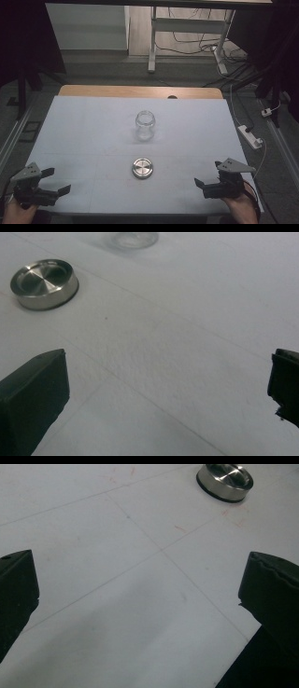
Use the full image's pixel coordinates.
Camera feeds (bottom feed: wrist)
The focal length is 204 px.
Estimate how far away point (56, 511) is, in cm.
19.0
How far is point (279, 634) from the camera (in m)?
0.07
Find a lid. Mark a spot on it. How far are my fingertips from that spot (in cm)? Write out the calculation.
Where the fingertips would meet: at (135, 567), depth ~ 10.8 cm
Lid: at (224, 480), depth ~ 25.9 cm
Ahead = object depth - fingertip depth = 25.9 - 10.8 = 15.1 cm
Right of the fingertips ~ 12.2 cm
Down from the fingertips ~ -11.9 cm
Straight-line distance = sqrt(ahead**2 + right**2 + down**2) = sqrt(15.1**2 + 12.2**2 + (-11.9)**2) = 22.8 cm
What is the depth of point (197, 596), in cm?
17.7
